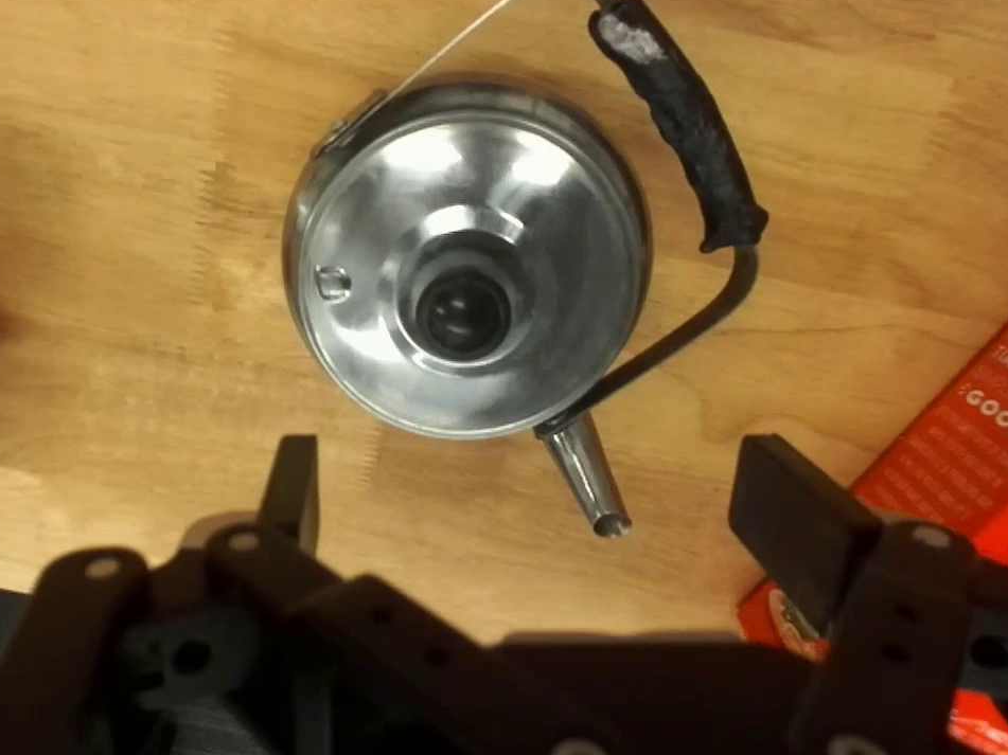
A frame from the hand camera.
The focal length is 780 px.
[request] Range to the round silver lid at 472,264? Measure in mm. A rough figure will do.
[reply] around 208 millimetres
[request] Test: the dark knob at 462,317 width greater than 10 millimetres? (yes/no)
[reply] yes
[request] The round silver lid at 472,264 width? Measure in mm. A rough figure will do.
[reply] around 102 millimetres
[request] How far from the camera would you say the dark knob at 462,317 is? Measure in mm. A rough figure will do.
[reply] around 208 millimetres
[request] distance from the dark knob at 462,317 to the round silver lid at 472,264? Measure in mm. A rough figure will do.
[reply] around 14 millimetres
